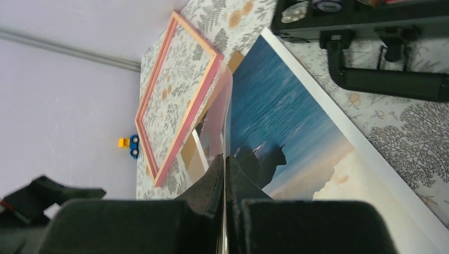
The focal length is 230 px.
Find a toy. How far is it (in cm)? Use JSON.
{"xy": [129, 142], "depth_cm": 88.8}
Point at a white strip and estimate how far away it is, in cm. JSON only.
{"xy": [432, 227], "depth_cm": 21.4}
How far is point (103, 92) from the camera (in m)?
0.910
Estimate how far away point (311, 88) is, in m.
0.325
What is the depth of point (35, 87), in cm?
77.4
